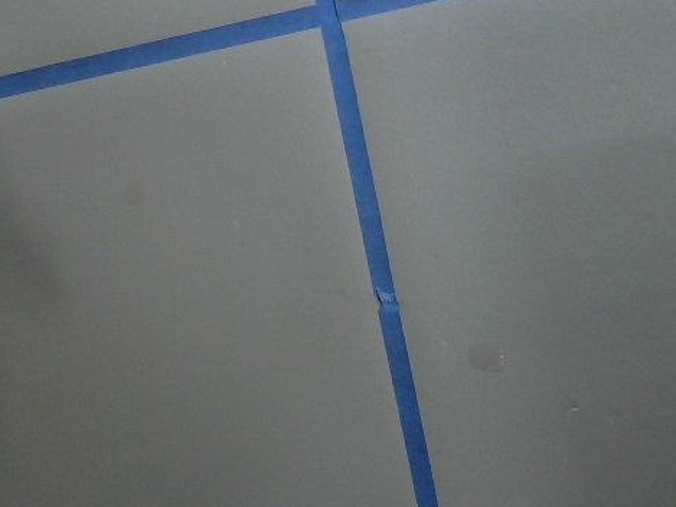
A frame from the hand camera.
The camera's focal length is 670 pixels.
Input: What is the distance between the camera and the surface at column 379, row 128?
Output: 30.9 centimetres
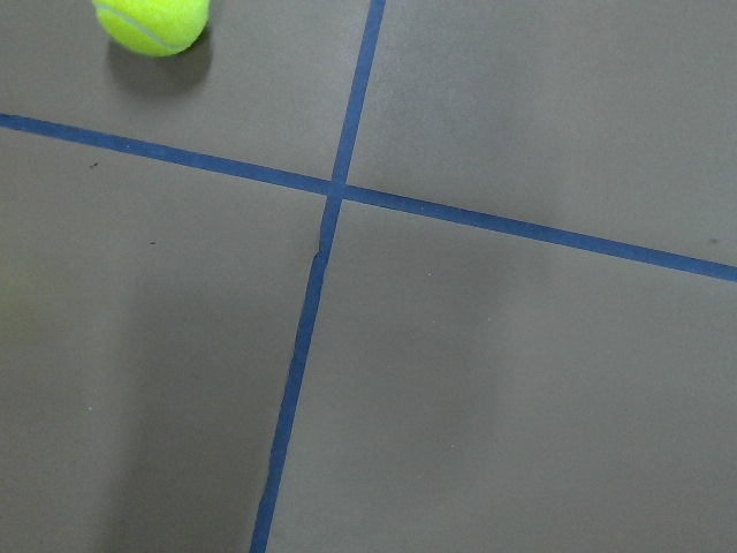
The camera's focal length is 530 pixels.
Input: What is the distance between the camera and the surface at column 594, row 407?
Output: 35.2 centimetres
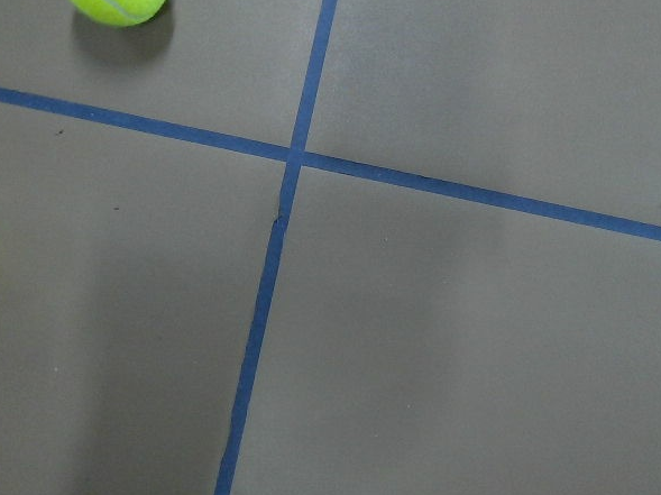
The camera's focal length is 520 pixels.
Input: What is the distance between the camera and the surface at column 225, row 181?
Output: 35.1 centimetres
